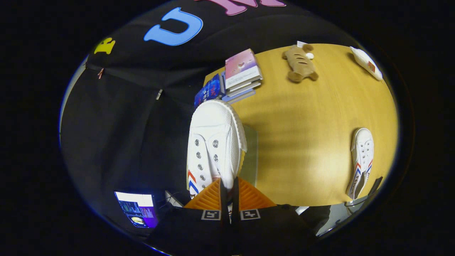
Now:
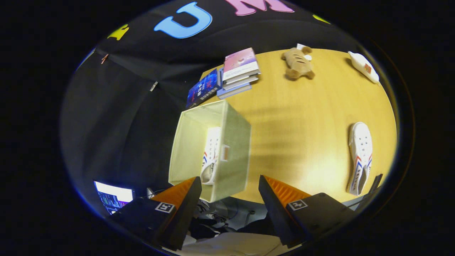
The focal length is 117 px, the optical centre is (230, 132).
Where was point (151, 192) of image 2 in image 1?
[169, 194]
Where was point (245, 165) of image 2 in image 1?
[254, 171]
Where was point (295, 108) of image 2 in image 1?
[300, 114]
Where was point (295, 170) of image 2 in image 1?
[299, 176]
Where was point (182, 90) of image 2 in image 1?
[188, 95]
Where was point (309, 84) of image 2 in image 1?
[313, 85]
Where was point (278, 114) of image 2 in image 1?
[282, 121]
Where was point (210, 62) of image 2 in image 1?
[211, 65]
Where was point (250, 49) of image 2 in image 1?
[249, 50]
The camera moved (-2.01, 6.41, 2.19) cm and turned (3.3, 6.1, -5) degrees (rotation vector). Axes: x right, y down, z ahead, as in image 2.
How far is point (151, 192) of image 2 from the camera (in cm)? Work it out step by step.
Match in image 1: (169, 194)
Lens distortion: too large to triangulate
Depth by eye ≈ 65.2 cm
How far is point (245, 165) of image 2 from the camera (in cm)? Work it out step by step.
Match in image 1: (254, 171)
Lens distortion: too large to triangulate
Depth by eye ≈ 36.2 cm
